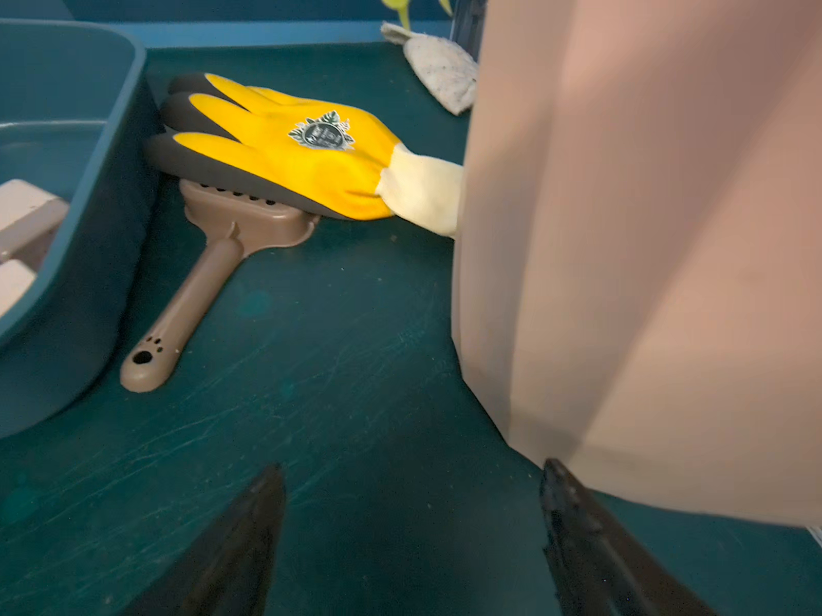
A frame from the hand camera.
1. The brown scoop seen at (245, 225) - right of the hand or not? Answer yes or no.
No.
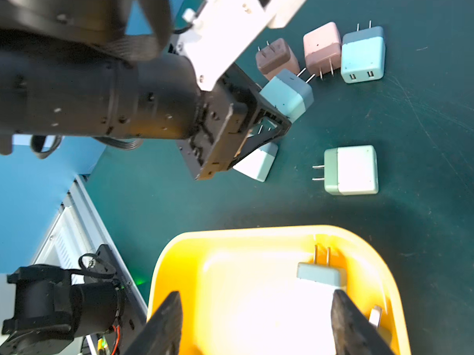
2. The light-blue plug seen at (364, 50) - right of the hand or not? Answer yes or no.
Yes.
